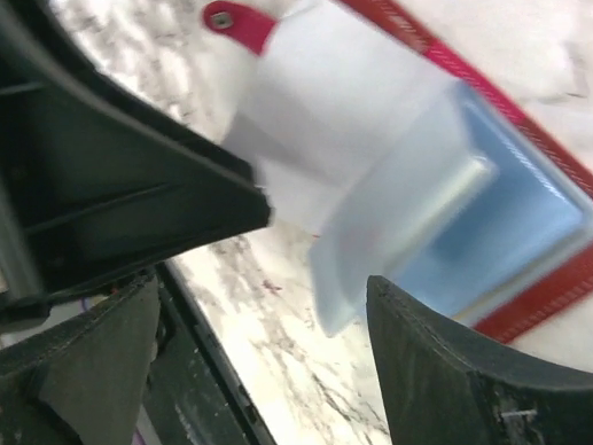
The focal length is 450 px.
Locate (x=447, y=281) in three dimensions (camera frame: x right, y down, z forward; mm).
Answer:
(57, 22, 171)

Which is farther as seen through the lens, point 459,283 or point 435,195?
point 459,283

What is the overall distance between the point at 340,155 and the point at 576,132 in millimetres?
86

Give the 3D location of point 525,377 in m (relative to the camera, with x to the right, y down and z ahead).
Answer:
(0.033, 0.022, 0.065)

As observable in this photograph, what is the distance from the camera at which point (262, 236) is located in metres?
0.263

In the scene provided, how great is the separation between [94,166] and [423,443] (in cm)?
11.7

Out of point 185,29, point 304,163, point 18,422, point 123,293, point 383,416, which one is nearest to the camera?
point 18,422

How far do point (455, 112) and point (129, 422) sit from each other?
0.450ft

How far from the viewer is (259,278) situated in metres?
0.271

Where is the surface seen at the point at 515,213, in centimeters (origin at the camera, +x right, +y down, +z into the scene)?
(7.2, -0.3, 14.9)

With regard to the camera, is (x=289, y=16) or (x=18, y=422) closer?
(x=18, y=422)

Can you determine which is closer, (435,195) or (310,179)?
(435,195)

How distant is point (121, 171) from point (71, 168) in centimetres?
1.4

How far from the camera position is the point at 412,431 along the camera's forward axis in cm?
9.8

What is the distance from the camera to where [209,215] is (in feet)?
0.502

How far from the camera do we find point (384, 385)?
124 mm

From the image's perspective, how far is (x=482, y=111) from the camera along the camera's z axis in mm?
159

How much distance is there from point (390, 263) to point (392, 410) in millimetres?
53

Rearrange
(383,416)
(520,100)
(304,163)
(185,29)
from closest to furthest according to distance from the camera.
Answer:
1. (520,100)
2. (304,163)
3. (383,416)
4. (185,29)

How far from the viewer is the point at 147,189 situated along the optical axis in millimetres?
143

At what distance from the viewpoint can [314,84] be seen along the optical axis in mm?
177

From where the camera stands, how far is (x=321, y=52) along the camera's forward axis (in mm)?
171

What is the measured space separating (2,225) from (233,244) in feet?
0.547
